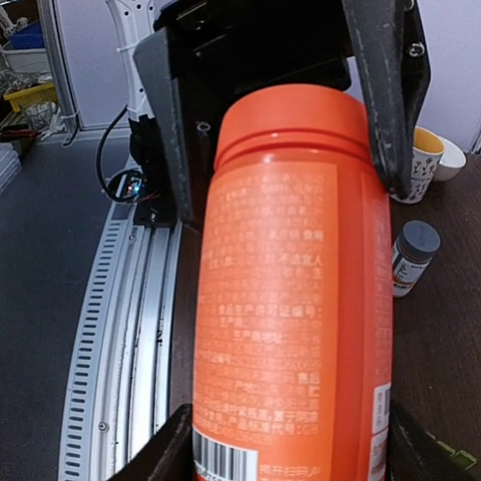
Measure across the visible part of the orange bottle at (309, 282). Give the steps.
Actual size ≈ 4.5 cm
Opposite edges: (199, 282), (391, 282)
Size in the image = 391 − 199 = 192 px
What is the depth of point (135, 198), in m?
0.513
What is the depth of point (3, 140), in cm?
61.1
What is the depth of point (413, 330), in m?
0.429
